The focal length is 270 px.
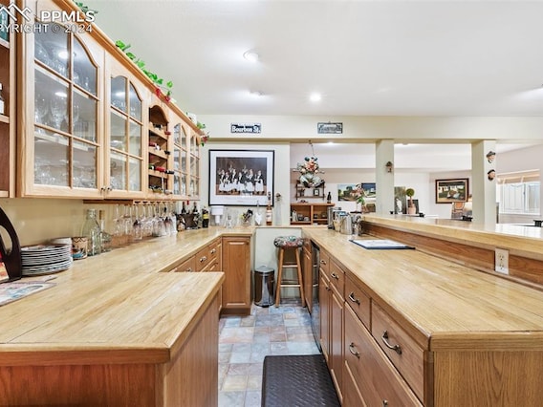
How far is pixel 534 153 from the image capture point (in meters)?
5.87

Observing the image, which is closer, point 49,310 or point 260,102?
point 49,310

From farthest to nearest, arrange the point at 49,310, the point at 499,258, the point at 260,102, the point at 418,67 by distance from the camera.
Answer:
the point at 260,102 → the point at 418,67 → the point at 499,258 → the point at 49,310

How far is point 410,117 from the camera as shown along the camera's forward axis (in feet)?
12.7

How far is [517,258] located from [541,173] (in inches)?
269

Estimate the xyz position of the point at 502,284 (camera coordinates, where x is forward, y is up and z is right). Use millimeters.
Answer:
(1063, -332, 949)

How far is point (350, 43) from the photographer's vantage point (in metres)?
2.14

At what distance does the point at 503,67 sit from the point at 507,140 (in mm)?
2042

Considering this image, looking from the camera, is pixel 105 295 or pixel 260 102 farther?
pixel 260 102

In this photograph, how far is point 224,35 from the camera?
6.84ft

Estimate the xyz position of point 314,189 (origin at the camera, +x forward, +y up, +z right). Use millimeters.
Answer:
(7502, 390, 1238)

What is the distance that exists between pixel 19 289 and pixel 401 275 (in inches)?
63.6

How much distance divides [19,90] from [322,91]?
2.64 meters

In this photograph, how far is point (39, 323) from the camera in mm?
797

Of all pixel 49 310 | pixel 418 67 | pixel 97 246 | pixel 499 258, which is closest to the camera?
pixel 49 310

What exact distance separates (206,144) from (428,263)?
3.34m

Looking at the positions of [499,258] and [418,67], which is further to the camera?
[418,67]

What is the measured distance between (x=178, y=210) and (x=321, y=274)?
2.25 meters

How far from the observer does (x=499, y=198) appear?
691 cm

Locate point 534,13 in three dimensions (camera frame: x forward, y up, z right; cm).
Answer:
(180, 132, 184)

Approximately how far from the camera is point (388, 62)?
2424 mm

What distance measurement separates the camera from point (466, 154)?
686cm

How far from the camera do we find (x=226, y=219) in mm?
3977
